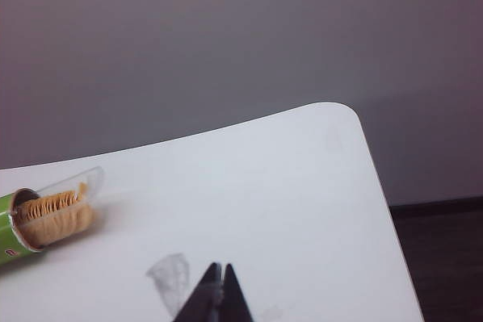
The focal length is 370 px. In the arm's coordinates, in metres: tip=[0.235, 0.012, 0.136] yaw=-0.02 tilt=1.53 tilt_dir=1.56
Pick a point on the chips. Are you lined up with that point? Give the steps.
Chips: at (59, 217)
Spot straight below the gripper: below the picture
Offset right in the picture ≈ -0.230 m
Offset up in the picture ≈ 0.189 m
Picture right, in the arm's axes = (cos(yaw), sin(yaw)) = (cos(-0.02), sin(-0.02)) = (1.000, -0.020)
Picture up, in the arm's axes = (-sin(yaw), cos(yaw)) = (0.020, 1.000)
Move = offset right × picture right + offset up × picture up = -0.230 × (1.000, -0.020) + 0.189 × (0.020, 1.000) = (-0.226, 0.194) m
New position = tip + move = (0.235, 0.012) + (-0.226, 0.194) = (0.009, 0.206) m
Distance to move = √((-0.226)² + 0.194²) = 0.298 m
Lined up (within 0.02 m)? 0.298 ≥ 0.02, so no
